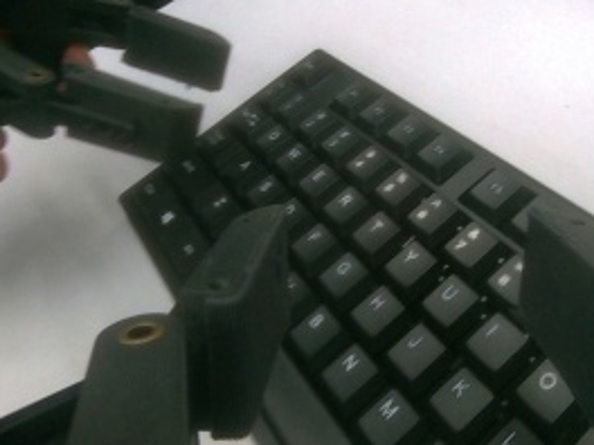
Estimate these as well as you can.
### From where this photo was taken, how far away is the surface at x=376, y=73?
261 millimetres, roughly.

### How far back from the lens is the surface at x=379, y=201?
184 millimetres.

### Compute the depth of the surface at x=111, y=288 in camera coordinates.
Around 235 millimetres.

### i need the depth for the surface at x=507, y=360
The surface at x=507, y=360 sits about 133 millimetres away.

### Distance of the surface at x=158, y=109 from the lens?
That's 162 millimetres.

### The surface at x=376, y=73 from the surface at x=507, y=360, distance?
Roughly 177 millimetres in a straight line.

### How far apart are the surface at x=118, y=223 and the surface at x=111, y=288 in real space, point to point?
~39 millimetres

